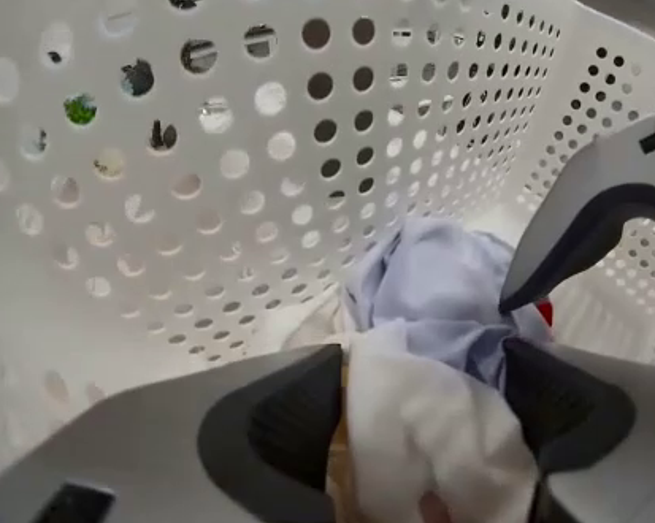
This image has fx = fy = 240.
What's the spatial distance between the spot at (586, 130) and the pale blue cloth seen at (441, 281)? Reply in plain English.
Straight line: 19.3 cm.
Give the depth of the pale blue cloth seen at (441, 281) relative to the camera. Reply in plain English.
Estimated at 10.0 cm.
Can you tell how far the spot at (422, 267) is from the camera? Reply in plain English.
Around 10.5 cm.
camera to the spot at (586, 130) distance pls
Reply in plain English.
The depth is 10.0 cm.
need distance the spot at (333, 400) to the spot at (605, 154)
Reply in plain English.
My estimate is 14.0 cm.
For this photo, is the spot at (605, 154) or the spot at (470, 243) closer to the camera? Reply in plain English.
The spot at (605, 154) is in front.
